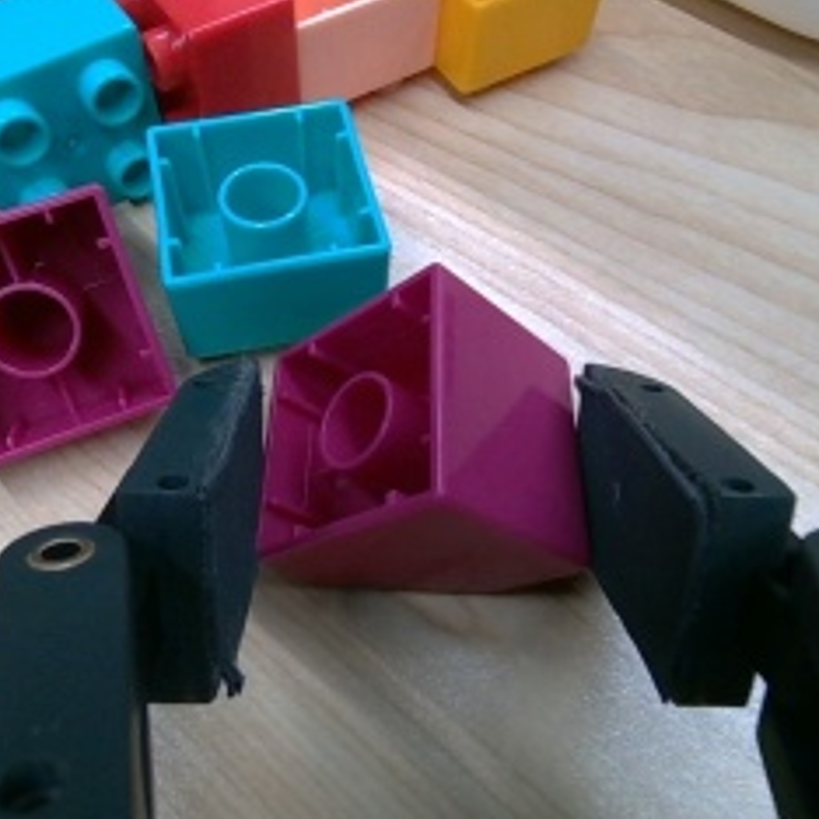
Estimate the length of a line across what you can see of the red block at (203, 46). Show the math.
Real size ≈ 2.4 cm
Edges: (148, 50), (295, 42)
Apparent size = √((295 − 148)² + (50 − 42)²) = 147 px
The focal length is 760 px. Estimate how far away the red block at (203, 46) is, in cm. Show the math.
Distance from the camera = focal length × real size / apparent size = 760 × 2.4 / 147 = 12.4 cm
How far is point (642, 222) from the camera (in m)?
0.14
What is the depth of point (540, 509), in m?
0.08
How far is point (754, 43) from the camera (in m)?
0.16
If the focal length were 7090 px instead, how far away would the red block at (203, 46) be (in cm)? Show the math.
Distance from the camera = focal length × real size / apparent size = 7090 × 2.4 / 147 = 115.8 cm
